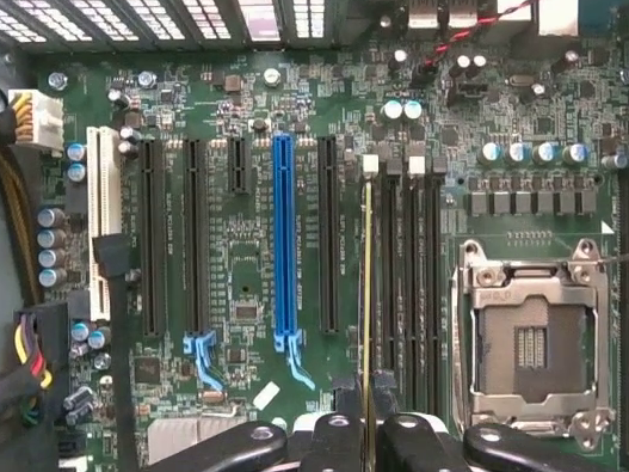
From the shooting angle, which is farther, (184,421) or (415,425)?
(184,421)

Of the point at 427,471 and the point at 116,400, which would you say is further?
the point at 116,400

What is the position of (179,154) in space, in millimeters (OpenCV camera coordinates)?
(-63, -38, 222)

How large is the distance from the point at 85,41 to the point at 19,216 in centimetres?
8.3

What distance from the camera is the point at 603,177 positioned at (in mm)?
219

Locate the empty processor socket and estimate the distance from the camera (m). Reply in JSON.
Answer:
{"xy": [534, 344], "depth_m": 0.220}

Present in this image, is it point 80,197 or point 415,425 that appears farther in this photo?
point 80,197

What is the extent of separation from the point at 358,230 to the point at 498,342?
8.5 cm

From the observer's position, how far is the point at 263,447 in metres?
0.095

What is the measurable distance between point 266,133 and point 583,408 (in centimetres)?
19.8

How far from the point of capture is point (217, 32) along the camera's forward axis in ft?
0.661

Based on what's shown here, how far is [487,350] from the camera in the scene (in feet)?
0.720

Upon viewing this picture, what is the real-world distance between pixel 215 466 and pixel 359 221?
147mm

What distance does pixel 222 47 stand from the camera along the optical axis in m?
0.217

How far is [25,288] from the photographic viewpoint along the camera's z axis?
22.0cm

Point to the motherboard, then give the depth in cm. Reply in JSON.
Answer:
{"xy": [253, 284], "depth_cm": 22.3}

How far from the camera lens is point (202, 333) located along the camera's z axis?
214 millimetres

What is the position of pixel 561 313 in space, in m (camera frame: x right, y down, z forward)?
(0.117, 0.037, 0.219)

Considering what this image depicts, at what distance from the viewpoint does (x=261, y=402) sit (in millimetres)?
224

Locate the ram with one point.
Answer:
[368,284]
